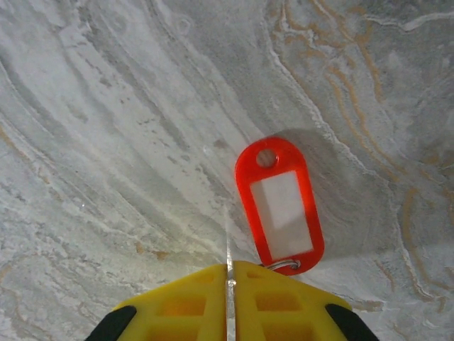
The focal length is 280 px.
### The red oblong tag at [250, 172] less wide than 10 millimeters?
No.

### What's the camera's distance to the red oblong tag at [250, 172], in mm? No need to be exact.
84 millimeters.

